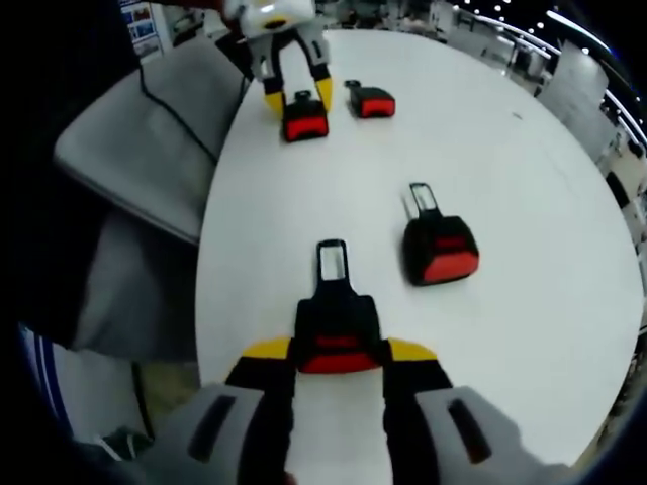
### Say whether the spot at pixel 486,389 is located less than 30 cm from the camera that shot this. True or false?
True

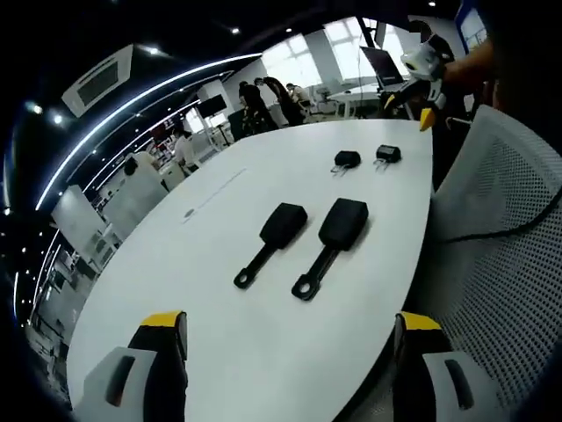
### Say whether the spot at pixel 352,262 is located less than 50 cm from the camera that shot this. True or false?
True

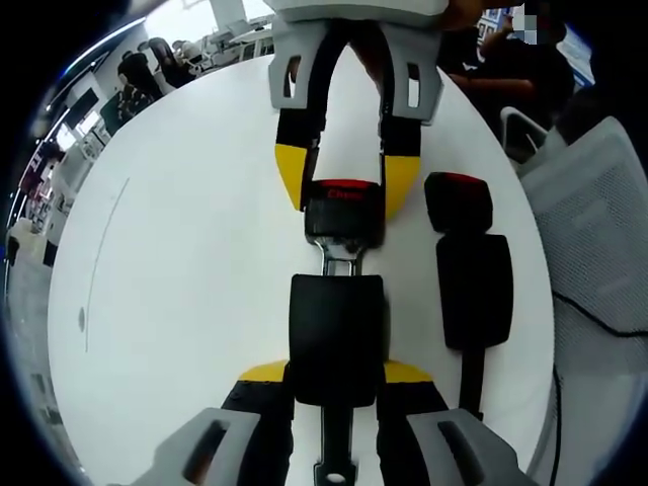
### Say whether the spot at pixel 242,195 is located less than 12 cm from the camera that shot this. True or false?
False

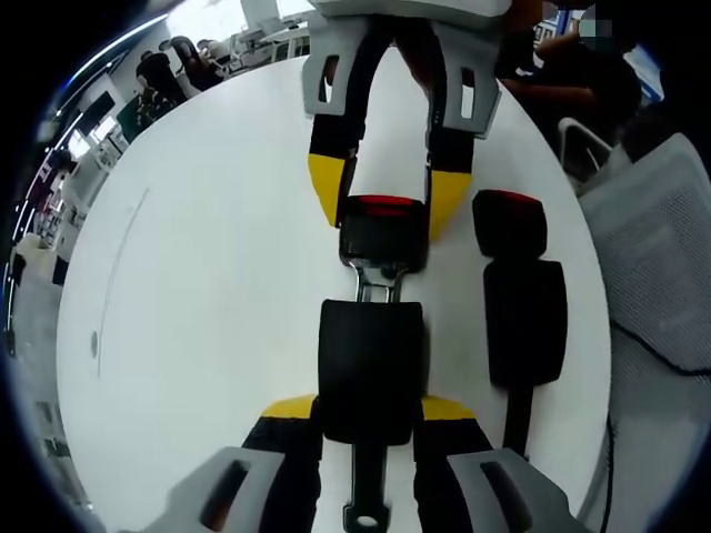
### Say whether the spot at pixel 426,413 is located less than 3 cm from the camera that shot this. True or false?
False

